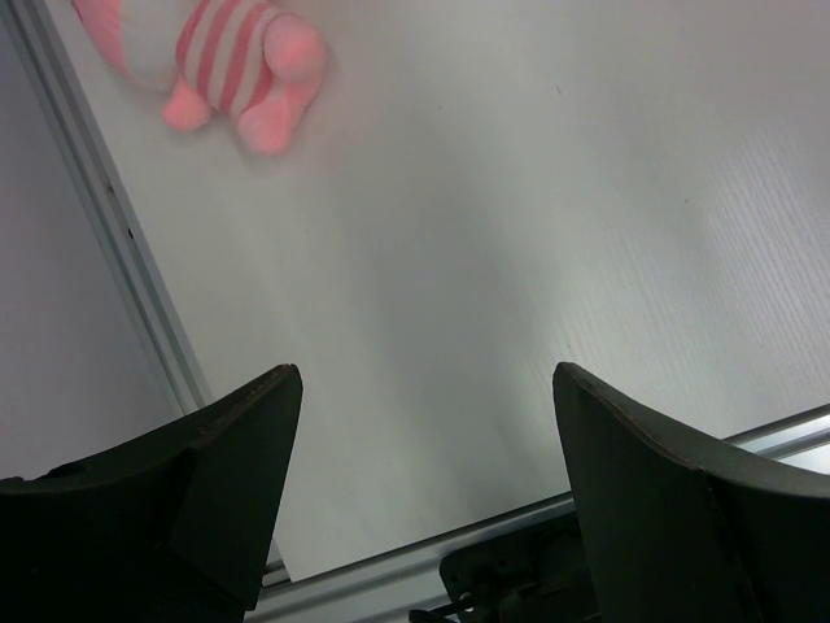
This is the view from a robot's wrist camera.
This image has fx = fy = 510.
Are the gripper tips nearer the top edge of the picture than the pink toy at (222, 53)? no
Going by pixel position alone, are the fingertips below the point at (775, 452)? no
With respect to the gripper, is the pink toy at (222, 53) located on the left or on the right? left
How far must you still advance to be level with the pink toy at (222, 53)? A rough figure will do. 257 millimeters
